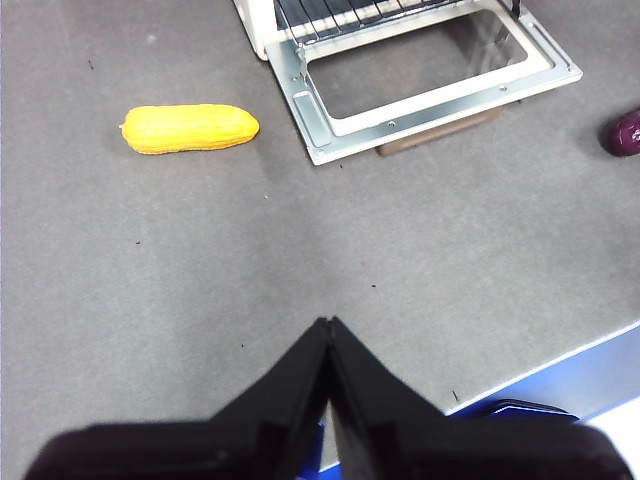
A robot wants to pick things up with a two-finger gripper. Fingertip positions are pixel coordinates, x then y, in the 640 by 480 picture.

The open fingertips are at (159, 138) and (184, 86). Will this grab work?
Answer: No

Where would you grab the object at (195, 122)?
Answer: [[170, 170], [180, 103]]

